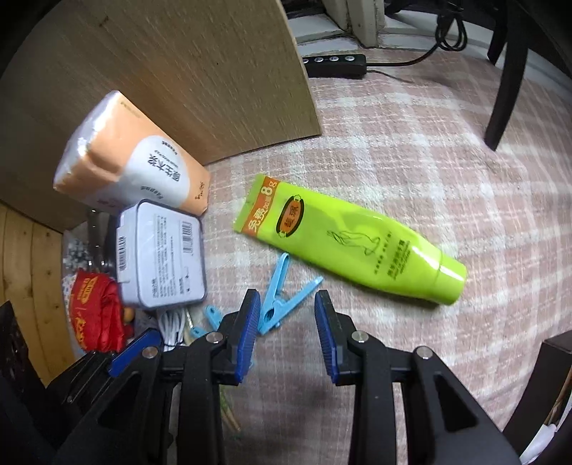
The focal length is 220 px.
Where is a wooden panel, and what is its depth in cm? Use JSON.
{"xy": [179, 72], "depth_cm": 8.5}
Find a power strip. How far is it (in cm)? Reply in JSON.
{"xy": [336, 64], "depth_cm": 13.9}
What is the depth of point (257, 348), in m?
0.142
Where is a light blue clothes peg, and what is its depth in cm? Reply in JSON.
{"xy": [282, 297], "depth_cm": 14.0}
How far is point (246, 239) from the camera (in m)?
0.153
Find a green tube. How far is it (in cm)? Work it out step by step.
Position in the image: (343, 240)
Endpoints: (340, 276), (368, 209)
Apparent size = sqrt((368 - 340)^2 + (276 - 209)^2) = 73 px
True size: about 4.2 cm
Distance from the camera = focal length * true size / apparent size = 220 * 4.2 / 73 = 12.7 cm
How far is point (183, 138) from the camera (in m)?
0.137
